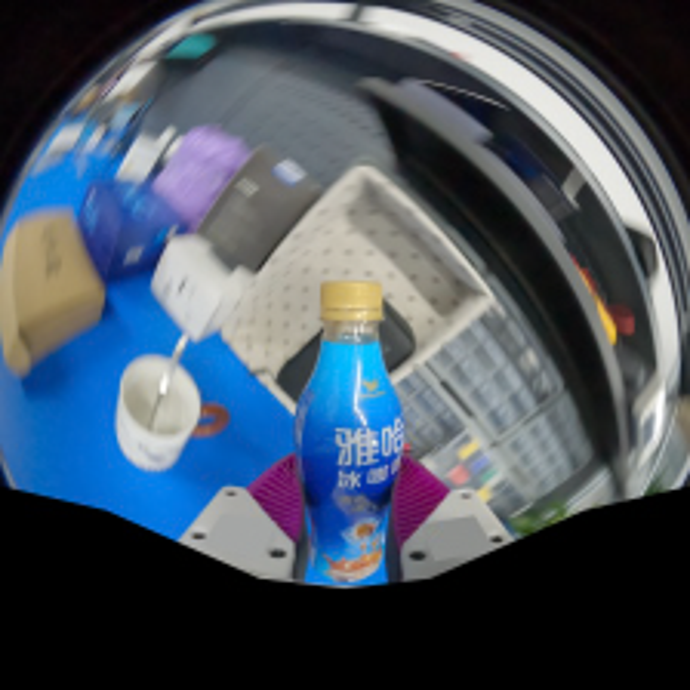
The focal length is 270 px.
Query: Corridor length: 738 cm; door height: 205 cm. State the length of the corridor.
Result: The corridor is 738 cm long.
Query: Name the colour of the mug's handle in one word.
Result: Brown
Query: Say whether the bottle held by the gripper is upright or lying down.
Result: Upright in the image
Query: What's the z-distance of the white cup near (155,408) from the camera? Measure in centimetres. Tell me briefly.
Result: I'd say 20.4 cm.
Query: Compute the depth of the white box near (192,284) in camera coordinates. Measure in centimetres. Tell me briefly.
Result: Its depth is about 34.7 cm.
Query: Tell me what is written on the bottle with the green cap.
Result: The bottle's cap is gold rather than green, and its label has white Chinese characters on it.
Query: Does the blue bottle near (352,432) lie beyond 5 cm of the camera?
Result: Yep.
